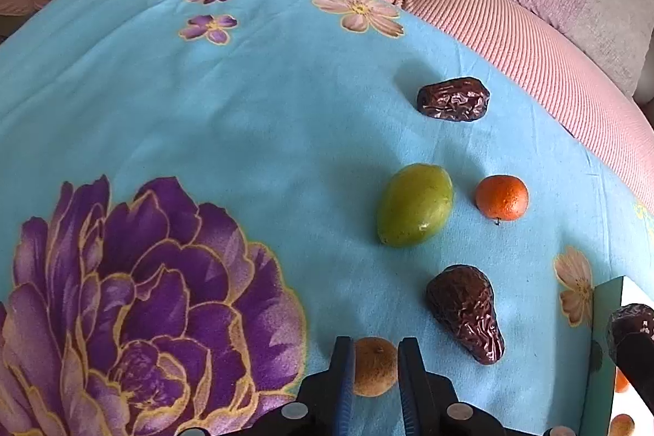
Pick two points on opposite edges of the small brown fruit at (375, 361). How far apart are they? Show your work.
True size ≈ 2.6 cm
Edges: (375, 397), (376, 337)
Size in the image = √((376 − 375)² + (397 − 337)²) = 60 px
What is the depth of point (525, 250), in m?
0.220
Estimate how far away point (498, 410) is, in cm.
16.4
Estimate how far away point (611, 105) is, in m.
0.439
